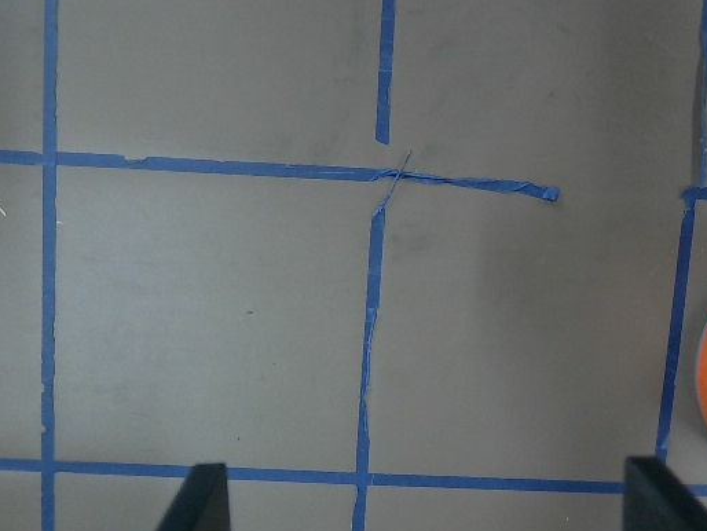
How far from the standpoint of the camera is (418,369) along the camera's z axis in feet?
1.641

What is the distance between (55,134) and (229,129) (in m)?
0.127

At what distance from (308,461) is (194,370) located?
0.378 feet

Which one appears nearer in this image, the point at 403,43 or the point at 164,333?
the point at 403,43

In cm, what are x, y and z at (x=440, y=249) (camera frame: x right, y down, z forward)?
(6.7, -1.2, 48.5)

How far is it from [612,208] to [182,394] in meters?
0.361

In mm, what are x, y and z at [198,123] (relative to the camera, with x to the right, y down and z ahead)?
(-114, -105, 471)

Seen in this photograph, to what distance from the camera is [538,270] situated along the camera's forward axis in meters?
0.487

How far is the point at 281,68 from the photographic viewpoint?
1.522 ft

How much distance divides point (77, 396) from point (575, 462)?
15.59 inches

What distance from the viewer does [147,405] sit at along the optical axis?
505mm

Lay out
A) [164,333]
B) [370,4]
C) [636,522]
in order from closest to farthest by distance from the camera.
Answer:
[636,522], [370,4], [164,333]

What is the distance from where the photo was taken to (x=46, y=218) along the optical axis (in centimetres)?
48.2

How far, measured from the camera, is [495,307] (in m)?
0.492

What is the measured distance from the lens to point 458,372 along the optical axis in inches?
19.71

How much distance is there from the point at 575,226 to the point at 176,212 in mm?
302

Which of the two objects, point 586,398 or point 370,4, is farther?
point 586,398

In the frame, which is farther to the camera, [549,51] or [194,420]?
[194,420]

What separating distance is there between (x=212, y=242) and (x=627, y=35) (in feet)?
1.132

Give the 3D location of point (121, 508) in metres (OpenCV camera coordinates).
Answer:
(-0.184, 0.193, 0.520)

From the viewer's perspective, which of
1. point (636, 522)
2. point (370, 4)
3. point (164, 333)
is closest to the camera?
point (636, 522)

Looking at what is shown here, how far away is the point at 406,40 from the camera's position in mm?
460

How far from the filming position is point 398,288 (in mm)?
490
